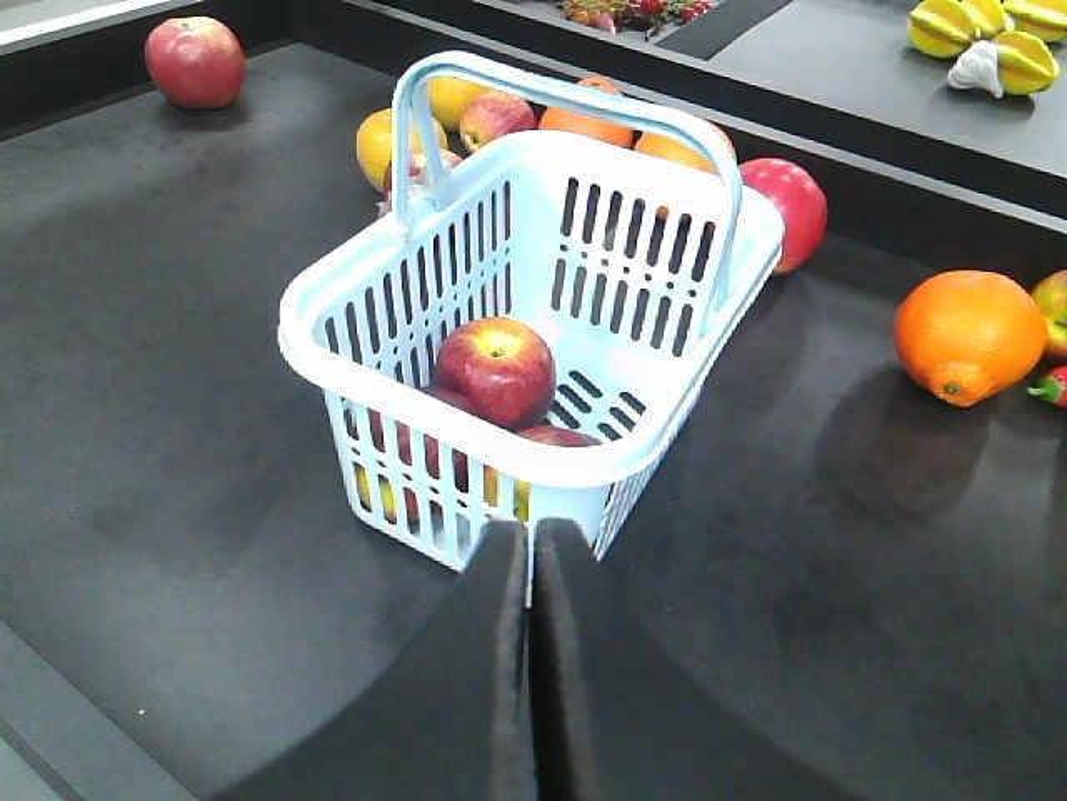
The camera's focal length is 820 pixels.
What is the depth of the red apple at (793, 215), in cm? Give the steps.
Real size ~ 8.8 cm
Endpoints: (773, 158), (808, 259)
Size in the image = sqrt((808 - 773)**2 + (259 - 158)**2) = 107 px
Distance from the camera = focal length * real size / size in the image = 820 * 8.8 / 107 = 67.4 cm
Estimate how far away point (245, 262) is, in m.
0.675
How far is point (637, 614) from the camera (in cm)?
45.5
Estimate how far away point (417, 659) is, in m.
0.078
